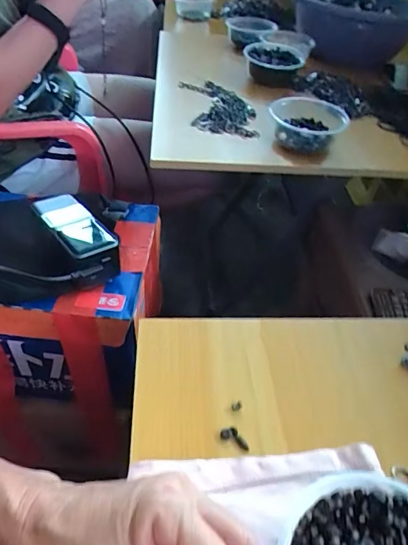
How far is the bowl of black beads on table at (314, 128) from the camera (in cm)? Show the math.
Edges: (273, 121), (350, 121)
Real size ≈ 11.5 cm
Size in pixels = 350 - 273 = 77 px
Focal length ≈ 420 px
Depth = focal length · real size / size in pixels = 420 · 11.5 / 77 = 62.7 cm
